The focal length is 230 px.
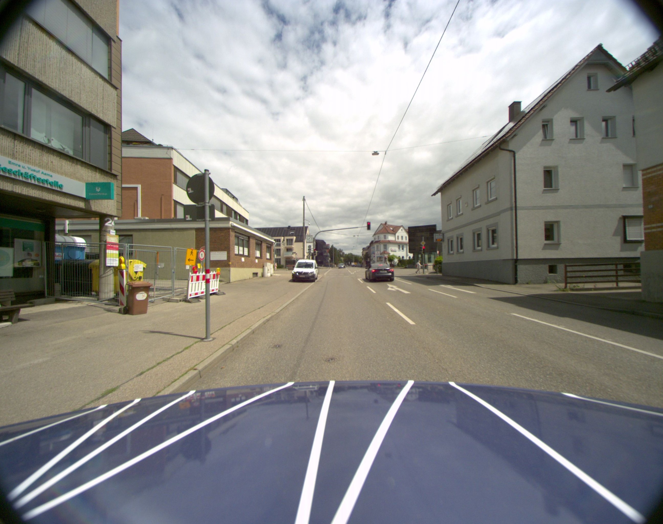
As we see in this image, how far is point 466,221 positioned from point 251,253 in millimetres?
17741

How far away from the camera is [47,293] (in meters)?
7.65

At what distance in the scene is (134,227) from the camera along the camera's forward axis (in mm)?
16601

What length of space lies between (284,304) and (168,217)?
54.7 ft

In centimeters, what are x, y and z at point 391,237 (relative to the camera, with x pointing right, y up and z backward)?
(1758, 806, -6926)

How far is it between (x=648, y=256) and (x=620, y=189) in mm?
9110

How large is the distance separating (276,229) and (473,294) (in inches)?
2611

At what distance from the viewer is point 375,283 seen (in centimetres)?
1682

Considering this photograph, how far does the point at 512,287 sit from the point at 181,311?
52.3 ft

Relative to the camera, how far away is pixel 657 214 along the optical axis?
24.0ft

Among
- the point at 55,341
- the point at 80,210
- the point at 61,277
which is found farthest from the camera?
the point at 61,277

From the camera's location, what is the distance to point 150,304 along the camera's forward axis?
7.60 metres

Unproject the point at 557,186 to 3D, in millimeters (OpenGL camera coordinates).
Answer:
(12859, 4455, -13312)

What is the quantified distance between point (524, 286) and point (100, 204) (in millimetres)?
18850

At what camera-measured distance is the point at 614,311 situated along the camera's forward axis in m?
6.94

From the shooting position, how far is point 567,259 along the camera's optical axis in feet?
43.2

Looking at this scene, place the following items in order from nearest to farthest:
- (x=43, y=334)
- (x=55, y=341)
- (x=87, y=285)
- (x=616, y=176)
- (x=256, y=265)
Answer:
(x=55, y=341) < (x=43, y=334) < (x=87, y=285) < (x=616, y=176) < (x=256, y=265)

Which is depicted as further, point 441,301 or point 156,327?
point 441,301

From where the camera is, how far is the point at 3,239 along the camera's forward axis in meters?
7.80

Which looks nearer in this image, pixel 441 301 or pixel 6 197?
pixel 6 197

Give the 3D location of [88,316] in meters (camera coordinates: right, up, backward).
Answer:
(-6.87, -1.47, -6.54)

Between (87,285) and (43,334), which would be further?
(87,285)

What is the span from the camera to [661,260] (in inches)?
282
